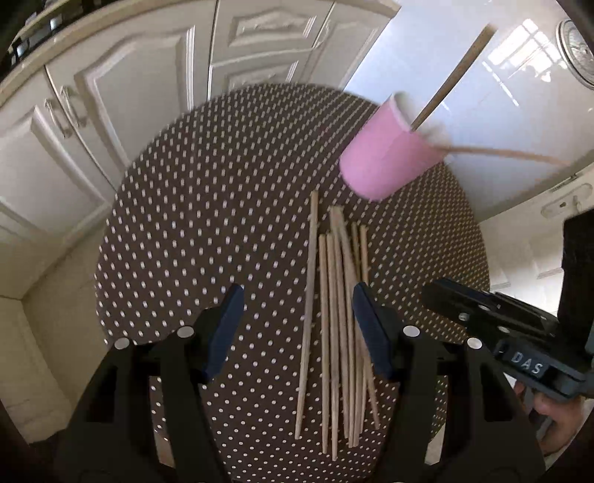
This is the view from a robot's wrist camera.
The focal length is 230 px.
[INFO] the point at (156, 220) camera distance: 17.9 cm
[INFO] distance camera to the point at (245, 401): 15.5 cm
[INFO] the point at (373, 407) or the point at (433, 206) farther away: the point at (433, 206)
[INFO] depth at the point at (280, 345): 18.1 cm
